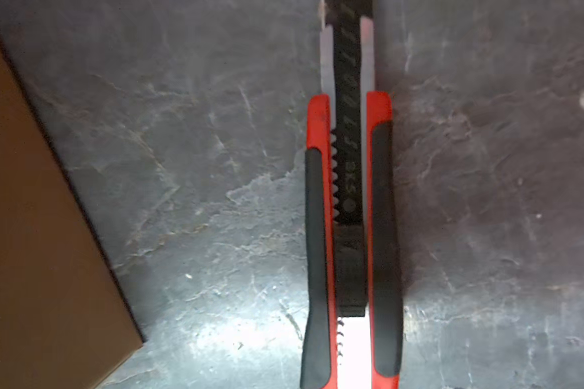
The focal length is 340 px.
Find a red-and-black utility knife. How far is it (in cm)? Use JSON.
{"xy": [353, 332], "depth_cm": 12.8}
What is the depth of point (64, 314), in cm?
12.6
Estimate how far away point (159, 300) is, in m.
0.151
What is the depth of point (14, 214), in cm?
12.0
